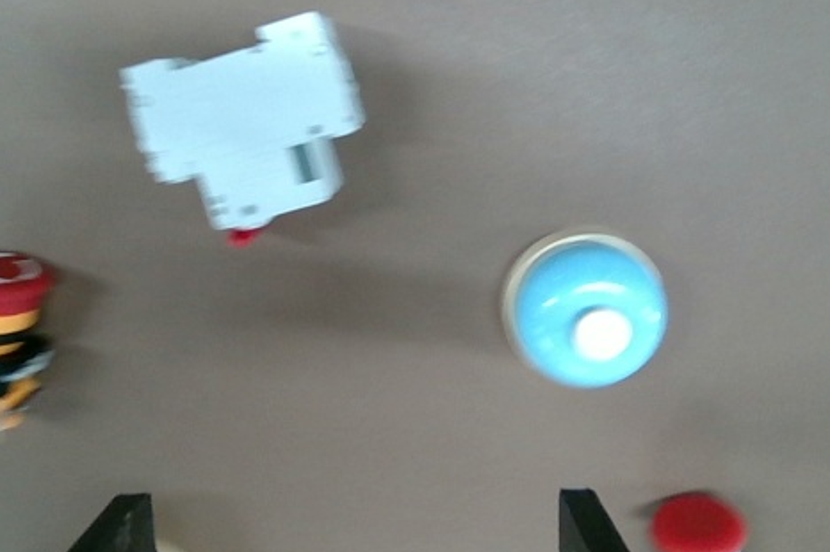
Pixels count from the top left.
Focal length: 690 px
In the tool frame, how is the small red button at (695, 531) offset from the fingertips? 13.8 centimetres right, then 7.5 centimetres down, then 12.0 centimetres forward
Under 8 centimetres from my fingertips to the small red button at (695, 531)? nope
